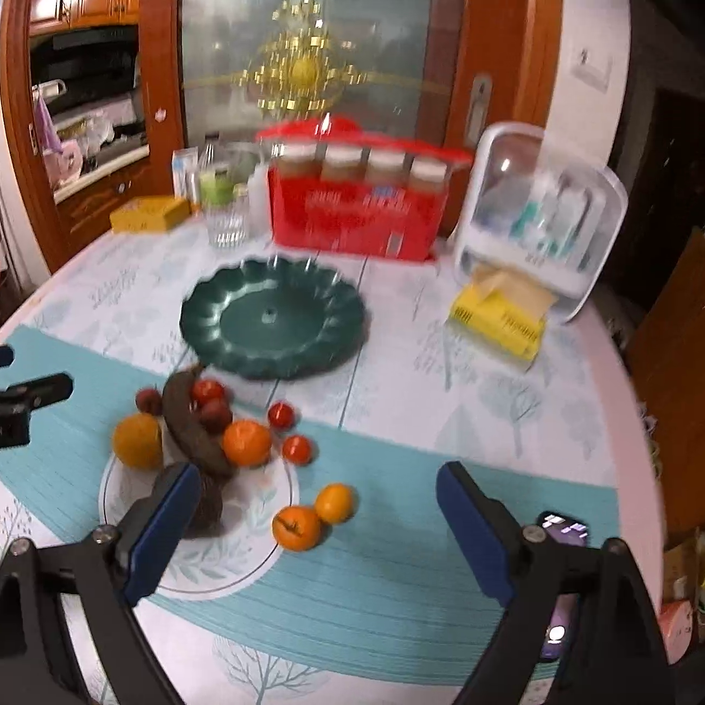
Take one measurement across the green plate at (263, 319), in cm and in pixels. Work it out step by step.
True size ≈ 23.9 cm
Opposite edges: (180, 317), (365, 317)
Size in the image = 365 − 180 = 185 px
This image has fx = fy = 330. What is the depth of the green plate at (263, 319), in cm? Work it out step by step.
Depth = focal length × true size / size in the image = 330 × 23.9 / 185 = 42.6 cm
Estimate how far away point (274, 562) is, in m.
0.246
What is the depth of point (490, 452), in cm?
31.9
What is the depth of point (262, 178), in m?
0.548
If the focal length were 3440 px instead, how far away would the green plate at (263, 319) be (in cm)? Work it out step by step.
Depth = focal length × true size / size in the image = 3440 × 23.9 / 185 = 444.4 cm
